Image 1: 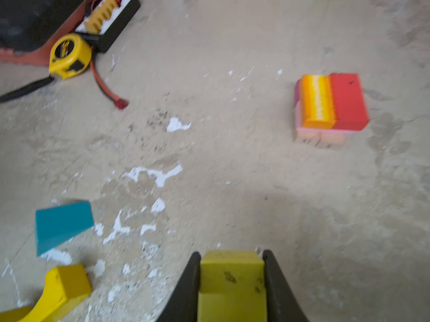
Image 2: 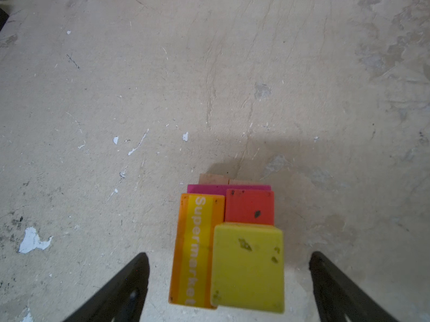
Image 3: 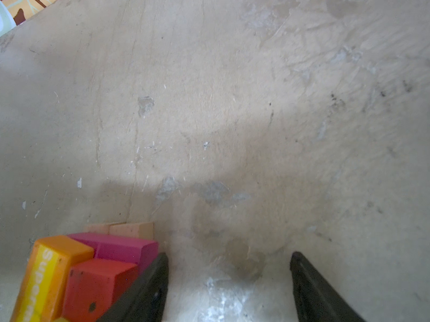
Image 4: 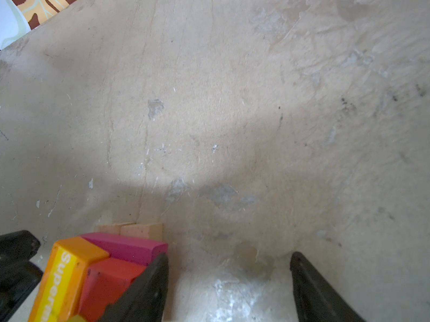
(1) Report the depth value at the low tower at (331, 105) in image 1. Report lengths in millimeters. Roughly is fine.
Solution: 171 mm
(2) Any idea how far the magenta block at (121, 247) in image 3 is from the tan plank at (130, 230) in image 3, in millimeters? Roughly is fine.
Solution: 18 mm
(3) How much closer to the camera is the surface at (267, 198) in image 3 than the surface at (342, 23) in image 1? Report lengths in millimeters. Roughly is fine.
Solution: 175 mm
